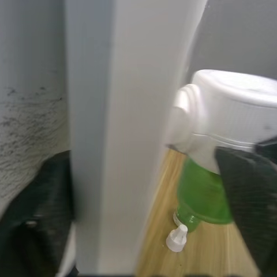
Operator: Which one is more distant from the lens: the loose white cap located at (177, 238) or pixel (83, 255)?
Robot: The loose white cap located at (177, 238) lies farther out.
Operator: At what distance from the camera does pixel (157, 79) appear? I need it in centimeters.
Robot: Around 6.3 cm.
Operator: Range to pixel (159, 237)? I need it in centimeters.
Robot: 36.8 cm or so.
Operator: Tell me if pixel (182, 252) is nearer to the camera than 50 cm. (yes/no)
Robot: Yes
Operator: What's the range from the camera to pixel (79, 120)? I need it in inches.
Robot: Around 2.4 in.
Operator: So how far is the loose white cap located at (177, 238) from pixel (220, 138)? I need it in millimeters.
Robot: About 290 mm, straight-line.
